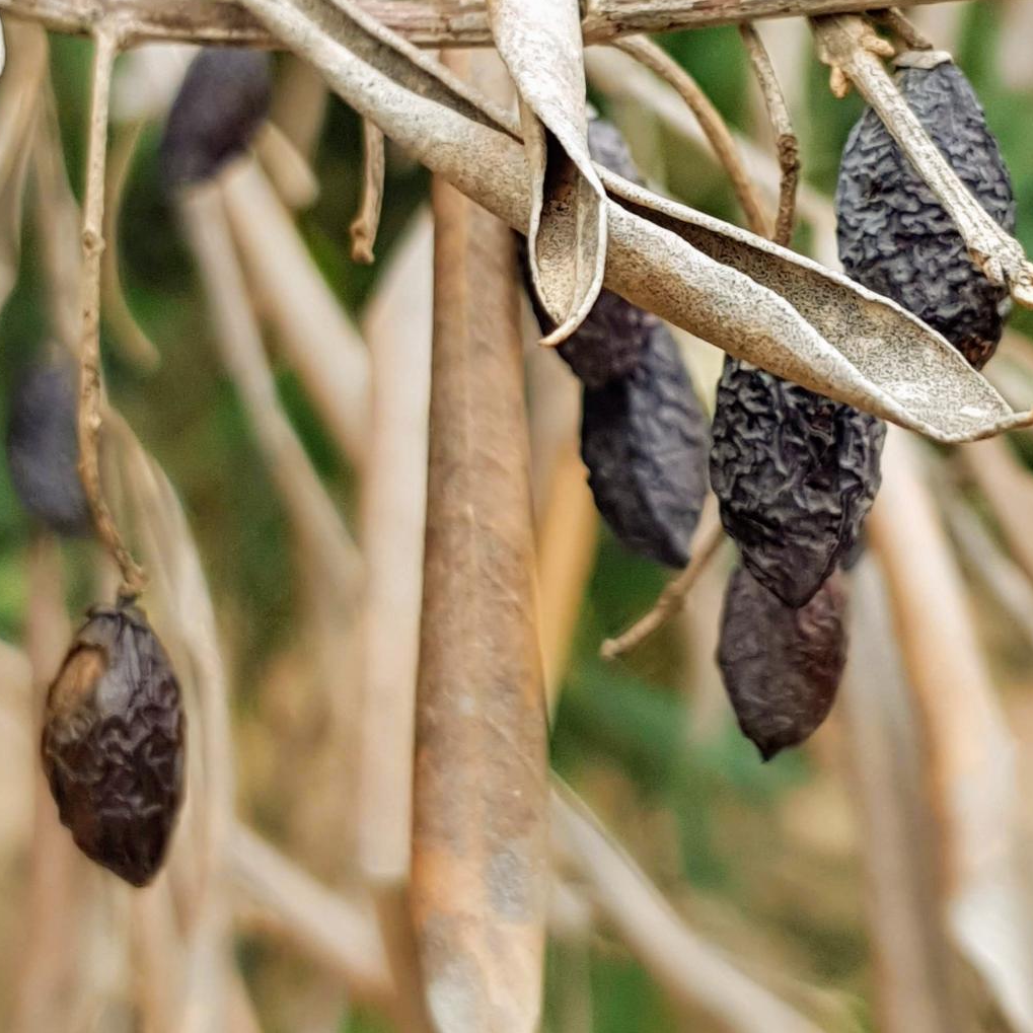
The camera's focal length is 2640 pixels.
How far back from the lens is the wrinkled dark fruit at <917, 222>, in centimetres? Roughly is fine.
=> Depth: 14 centimetres.
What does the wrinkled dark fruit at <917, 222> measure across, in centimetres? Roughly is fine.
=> I'd put it at 1 centimetre.
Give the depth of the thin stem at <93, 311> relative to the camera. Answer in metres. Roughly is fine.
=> Depth: 0.15 metres.
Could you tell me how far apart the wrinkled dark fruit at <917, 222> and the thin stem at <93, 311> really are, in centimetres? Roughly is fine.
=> It's about 5 centimetres.
